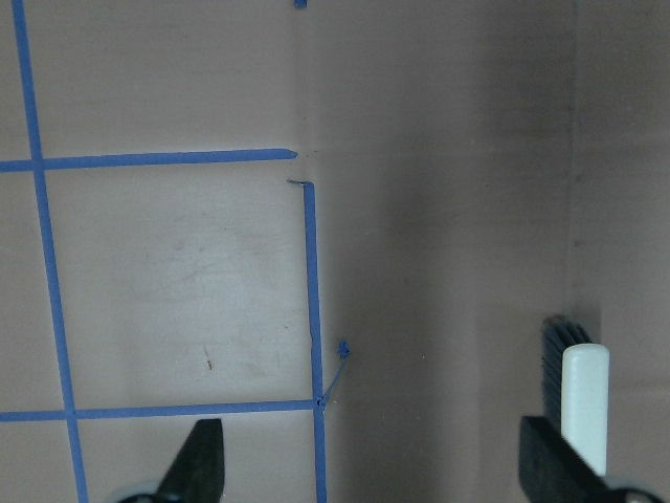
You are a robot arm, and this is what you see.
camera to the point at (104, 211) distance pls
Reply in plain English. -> About 44.2 centimetres from the camera.
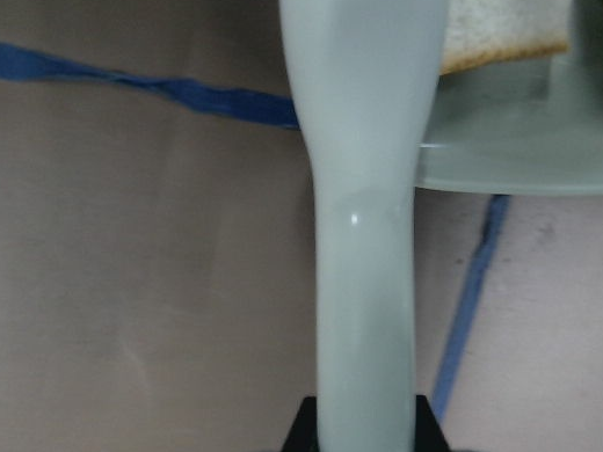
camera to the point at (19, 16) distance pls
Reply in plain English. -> About 16.3 centimetres from the camera.
